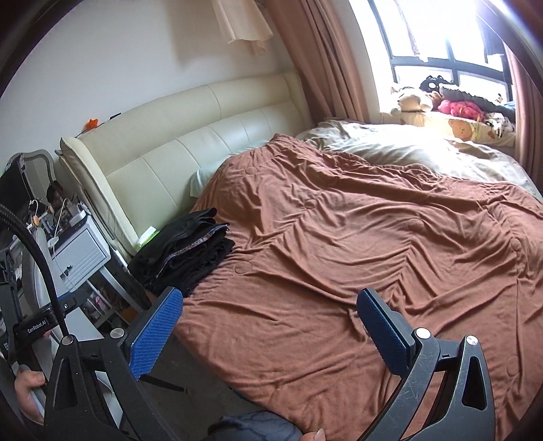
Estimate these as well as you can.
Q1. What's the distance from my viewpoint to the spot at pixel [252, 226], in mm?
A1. 666 millimeters

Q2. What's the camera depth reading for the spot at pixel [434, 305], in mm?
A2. 307 millimeters

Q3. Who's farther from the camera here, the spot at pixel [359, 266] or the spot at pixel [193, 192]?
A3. The spot at pixel [193, 192]

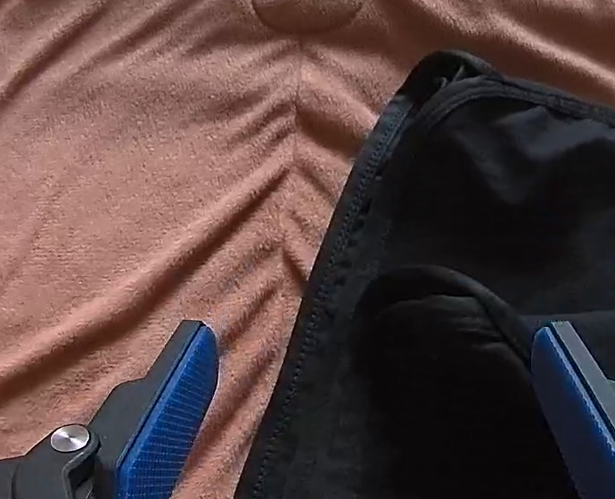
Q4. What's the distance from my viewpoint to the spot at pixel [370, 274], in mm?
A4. 198 millimeters

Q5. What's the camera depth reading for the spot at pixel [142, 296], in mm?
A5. 203 millimeters

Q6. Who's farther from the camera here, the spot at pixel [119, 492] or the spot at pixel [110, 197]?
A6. The spot at pixel [110, 197]

